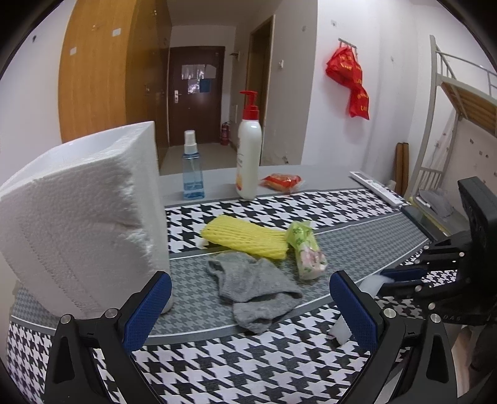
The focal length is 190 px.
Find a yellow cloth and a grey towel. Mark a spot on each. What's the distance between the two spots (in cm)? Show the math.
Yellow cloth: pixel (233, 233), depth ≈ 24.8 cm
Grey towel: pixel (261, 292), depth ≈ 18.0 cm
Difference across the image ≈ 6.3 cm
Depth difference = 24.8 − 18.0 = 6.8 cm
Total distance = √(difference across the image² + depth difference²) = √(6.3² + 6.8²) = 9.3 cm
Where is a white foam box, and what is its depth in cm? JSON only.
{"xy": [99, 192], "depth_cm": 8.2}
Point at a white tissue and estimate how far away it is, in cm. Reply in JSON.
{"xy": [371, 285], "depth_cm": 16.8}
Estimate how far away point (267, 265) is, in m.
0.215
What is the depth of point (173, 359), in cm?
12.7
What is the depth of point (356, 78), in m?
0.973
